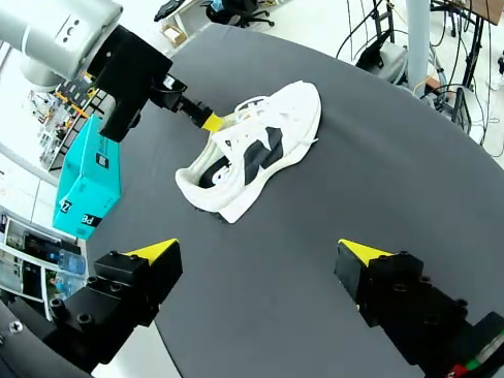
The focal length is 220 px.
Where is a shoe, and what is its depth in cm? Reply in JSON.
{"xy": [266, 135], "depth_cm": 33.0}
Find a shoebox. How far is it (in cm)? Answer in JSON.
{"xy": [90, 184], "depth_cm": 48.9}
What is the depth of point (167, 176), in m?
0.50
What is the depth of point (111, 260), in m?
0.06
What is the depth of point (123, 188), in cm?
58.8
